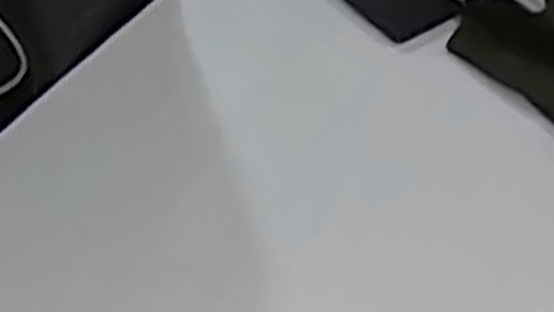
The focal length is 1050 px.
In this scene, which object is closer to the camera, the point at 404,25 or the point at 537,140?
the point at 537,140

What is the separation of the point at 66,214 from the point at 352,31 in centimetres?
31.1

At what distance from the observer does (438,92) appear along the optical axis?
0.91 m

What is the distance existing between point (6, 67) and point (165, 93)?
0.426ft

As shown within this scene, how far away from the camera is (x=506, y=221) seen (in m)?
0.85

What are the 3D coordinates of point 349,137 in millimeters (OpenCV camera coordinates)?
(63, -16, 905)

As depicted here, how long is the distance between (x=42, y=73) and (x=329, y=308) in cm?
33.6

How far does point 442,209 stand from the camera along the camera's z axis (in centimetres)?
87.0

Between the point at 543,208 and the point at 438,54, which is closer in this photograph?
the point at 543,208

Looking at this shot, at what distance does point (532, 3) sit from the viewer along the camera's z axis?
3.169 feet

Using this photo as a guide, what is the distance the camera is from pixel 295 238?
2.853 feet

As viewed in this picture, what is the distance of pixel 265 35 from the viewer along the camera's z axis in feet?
3.18

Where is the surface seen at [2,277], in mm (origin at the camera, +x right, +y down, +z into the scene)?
(-210, 94, 821)

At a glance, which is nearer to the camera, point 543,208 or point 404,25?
point 543,208

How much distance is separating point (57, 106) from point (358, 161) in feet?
0.84

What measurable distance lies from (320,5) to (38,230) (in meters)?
0.34

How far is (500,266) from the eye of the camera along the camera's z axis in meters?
0.84

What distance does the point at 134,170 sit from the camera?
34.92 inches

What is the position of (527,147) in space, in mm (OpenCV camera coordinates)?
(209, -8, 863)

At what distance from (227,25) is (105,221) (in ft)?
0.74

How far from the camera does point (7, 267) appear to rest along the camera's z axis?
2.707 ft
